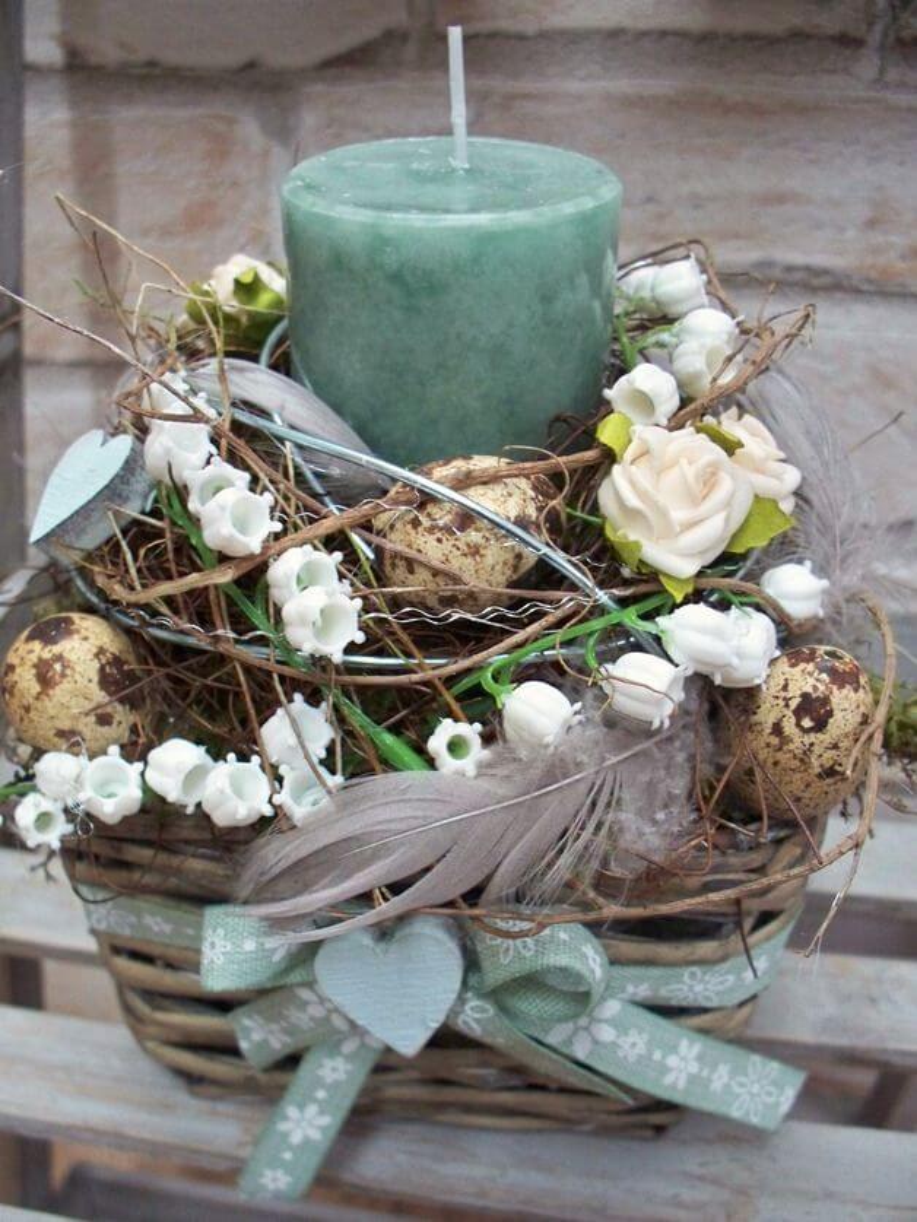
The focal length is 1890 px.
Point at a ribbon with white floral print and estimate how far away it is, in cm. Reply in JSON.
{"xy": [491, 1008], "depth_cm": 38.6}
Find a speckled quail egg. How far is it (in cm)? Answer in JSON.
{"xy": [465, 536], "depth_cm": 36.3}
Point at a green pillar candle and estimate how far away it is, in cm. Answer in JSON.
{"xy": [450, 289], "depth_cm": 38.0}
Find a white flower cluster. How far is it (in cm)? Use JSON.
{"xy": [187, 780], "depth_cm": 36.0}
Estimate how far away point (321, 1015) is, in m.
0.40
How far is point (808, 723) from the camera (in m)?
0.36
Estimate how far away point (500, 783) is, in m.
0.36
